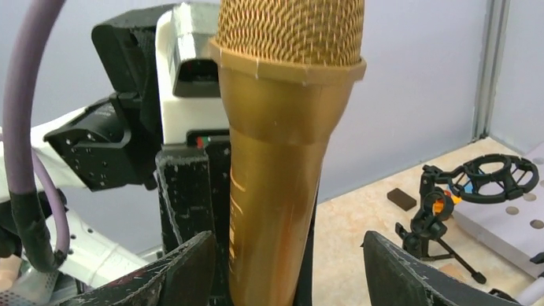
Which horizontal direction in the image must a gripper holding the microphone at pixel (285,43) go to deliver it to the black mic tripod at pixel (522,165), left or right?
right
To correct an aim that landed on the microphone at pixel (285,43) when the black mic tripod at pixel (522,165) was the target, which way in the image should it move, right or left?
right
